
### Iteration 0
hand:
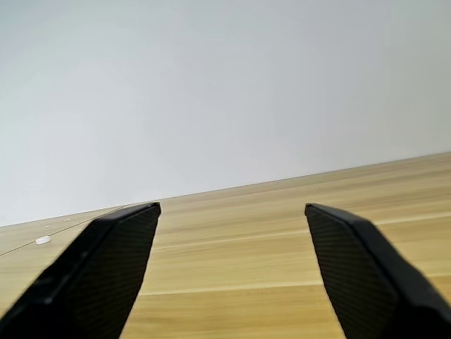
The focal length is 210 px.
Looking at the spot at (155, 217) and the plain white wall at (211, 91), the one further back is the plain white wall at (211, 91).
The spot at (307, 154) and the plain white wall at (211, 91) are 11.7 in apart.

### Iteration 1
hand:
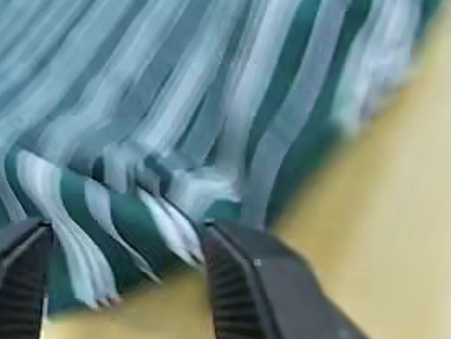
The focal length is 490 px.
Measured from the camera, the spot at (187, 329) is 5.2 in away.

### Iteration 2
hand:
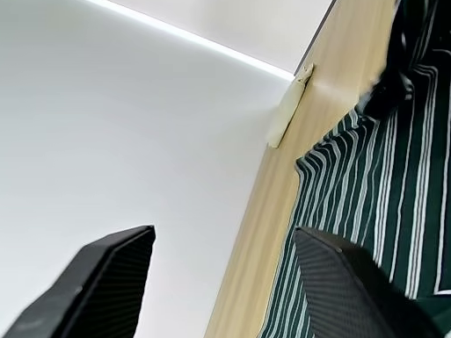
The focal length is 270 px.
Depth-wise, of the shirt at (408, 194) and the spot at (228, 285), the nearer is the shirt at (408, 194).
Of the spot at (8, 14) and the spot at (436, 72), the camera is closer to the spot at (436, 72).

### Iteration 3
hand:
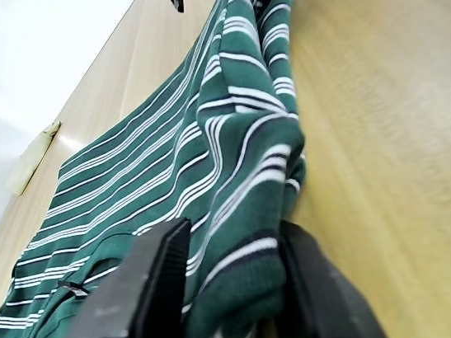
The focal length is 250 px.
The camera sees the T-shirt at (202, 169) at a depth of 5.4 in.
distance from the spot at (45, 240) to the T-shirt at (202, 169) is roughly 9.8 in
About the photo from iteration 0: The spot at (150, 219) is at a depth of 3.6 in.
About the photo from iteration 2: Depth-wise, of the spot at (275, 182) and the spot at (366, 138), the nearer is the spot at (366, 138).
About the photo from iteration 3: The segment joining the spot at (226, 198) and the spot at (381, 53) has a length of 3.7 in.
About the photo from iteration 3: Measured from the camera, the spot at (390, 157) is 3.6 in away.
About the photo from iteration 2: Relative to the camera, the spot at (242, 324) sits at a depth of 17.5 in.
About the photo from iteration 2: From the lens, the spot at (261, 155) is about 32.7 in away.
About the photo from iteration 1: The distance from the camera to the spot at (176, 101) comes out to 7.0 in.
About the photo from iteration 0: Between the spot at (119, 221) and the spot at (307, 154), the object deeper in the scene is the spot at (307, 154).
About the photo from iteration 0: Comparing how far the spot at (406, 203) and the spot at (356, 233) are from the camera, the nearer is the spot at (356, 233).
